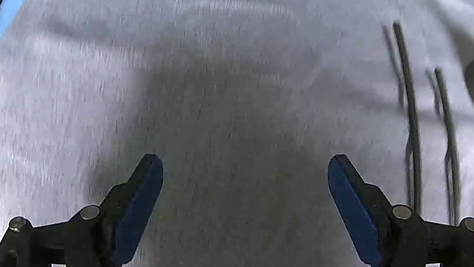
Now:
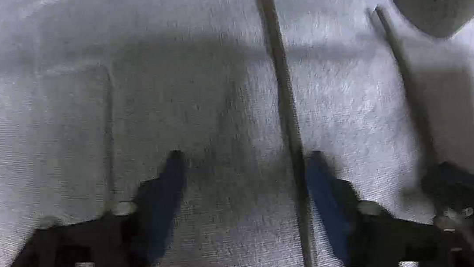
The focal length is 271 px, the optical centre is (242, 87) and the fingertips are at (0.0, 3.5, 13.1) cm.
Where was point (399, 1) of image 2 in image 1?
[473, 89]
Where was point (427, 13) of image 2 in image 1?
out of view
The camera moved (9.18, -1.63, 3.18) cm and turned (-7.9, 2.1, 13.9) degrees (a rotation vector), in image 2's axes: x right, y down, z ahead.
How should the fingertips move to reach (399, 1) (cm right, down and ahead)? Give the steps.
In image 1: (473, 89)
Lens distortion: too large to triangulate
Depth: about 15.2 cm
Right of the camera: about 10.5 cm
Down from the camera: about -5.8 cm
Offset = (right, down, depth) - fingertips = (10.5, -5.8, 15.2) - (0.0, 3.5, 13.1) = (10.5, -9.3, 2.1) cm
Would closing now pinch that exact spot? no
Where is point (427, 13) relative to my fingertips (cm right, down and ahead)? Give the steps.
In image 1: out of view, so can't triangulate
Depth: about 14.2 cm
Right of the camera: about 12.1 cm
Down from the camera: about -4.9 cm
Offset = (right, down, depth) - fingertips = (12.1, -4.9, 14.2) - (0.0, 3.5, 13.1) = (12.1, -8.4, 1.1) cm
Would closing now pinch that exact spot? no
